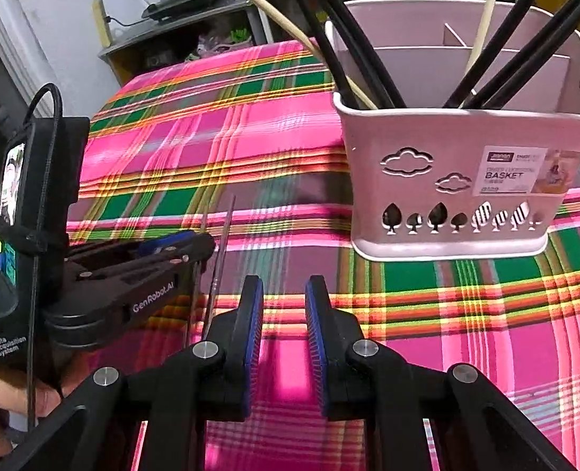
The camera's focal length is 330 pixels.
distance camera to the point at (201, 109): 0.40 metres
distance camera to the point at (130, 72): 1.28 metres
distance camera to the point at (493, 67): 0.14 metres
distance camera to the point at (130, 12): 1.21 metres
distance camera to the point at (466, 184): 0.15 metres
distance camera to the point at (124, 18): 1.18 metres
the point at (295, 231) camera range: 0.24 metres
